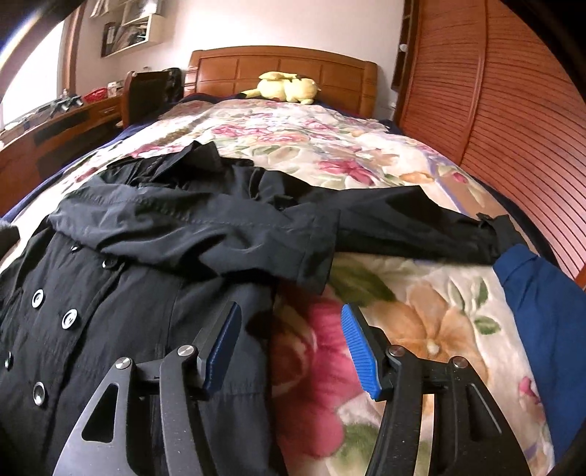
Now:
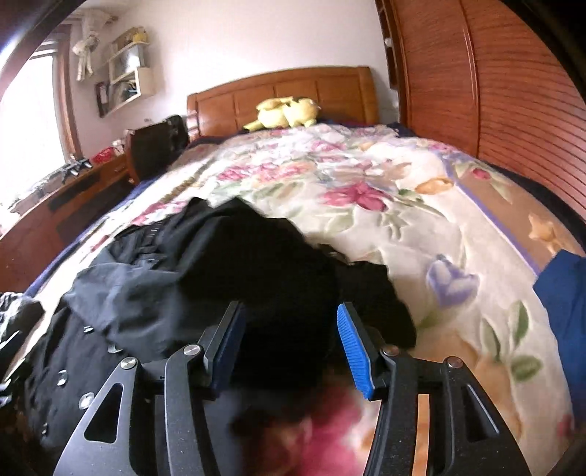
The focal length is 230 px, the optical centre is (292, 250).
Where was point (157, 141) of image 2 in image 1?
[155, 89]
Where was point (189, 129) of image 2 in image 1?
[186, 84]
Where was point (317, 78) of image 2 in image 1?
[324, 62]
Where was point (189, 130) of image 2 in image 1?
[185, 85]
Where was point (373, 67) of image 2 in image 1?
[380, 66]
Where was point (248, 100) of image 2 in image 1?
[251, 67]
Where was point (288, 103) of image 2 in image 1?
[291, 79]
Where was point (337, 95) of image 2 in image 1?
[338, 82]
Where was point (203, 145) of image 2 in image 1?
[197, 102]
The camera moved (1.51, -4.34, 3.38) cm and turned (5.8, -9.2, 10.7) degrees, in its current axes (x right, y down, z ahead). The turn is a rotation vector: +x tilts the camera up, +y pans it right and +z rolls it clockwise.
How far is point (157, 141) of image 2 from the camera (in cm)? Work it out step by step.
Match in image 1: (155, 89)
Lens distortion: too large to triangulate
Estimated depth ≈ 111.4 cm
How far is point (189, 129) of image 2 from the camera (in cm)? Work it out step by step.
Match in image 1: (186, 84)
Lens distortion: too large to triangulate
Estimated depth ≈ 146.1 cm
